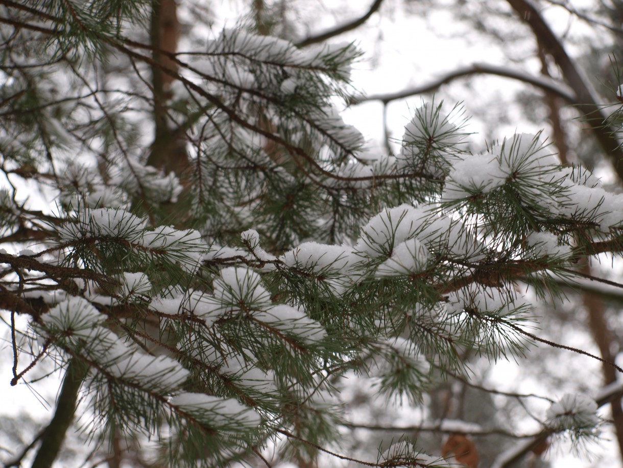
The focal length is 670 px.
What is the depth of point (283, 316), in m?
0.816
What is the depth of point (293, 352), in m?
0.828
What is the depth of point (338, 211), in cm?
116.2
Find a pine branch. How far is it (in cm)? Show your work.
Location: (475, 70)
Edge pixels: (350, 101), (567, 85)
Apparent size = sqrt((567 - 350)^2 + (101 - 85)^2) = 218 px
True size: about 65.0 cm
Distance = focal length * true size / apparent size = 670 * 65.0 / 218 = 199.8 cm
